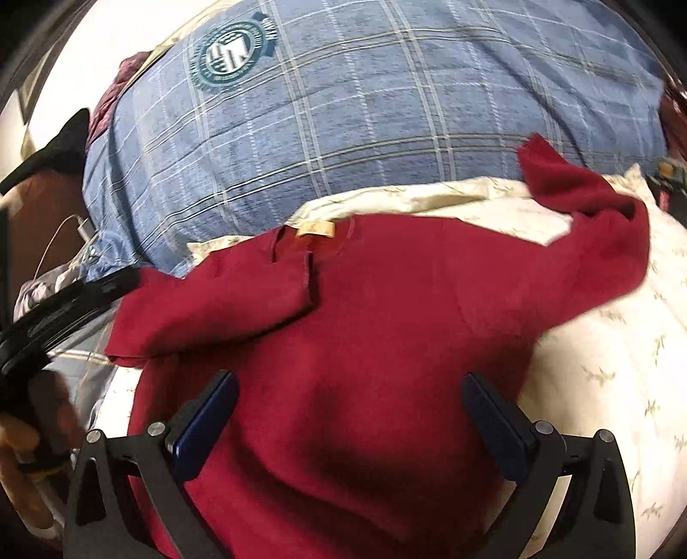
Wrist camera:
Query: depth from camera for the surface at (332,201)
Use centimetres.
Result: Roughly 30.6 centimetres
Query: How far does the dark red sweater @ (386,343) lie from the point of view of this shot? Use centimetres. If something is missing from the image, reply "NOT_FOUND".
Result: Roughly 16.8 centimetres
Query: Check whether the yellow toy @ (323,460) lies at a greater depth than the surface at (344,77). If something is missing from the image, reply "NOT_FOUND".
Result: NOT_FOUND
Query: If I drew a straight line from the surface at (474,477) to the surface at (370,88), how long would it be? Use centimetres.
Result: Roughly 36.5 centimetres
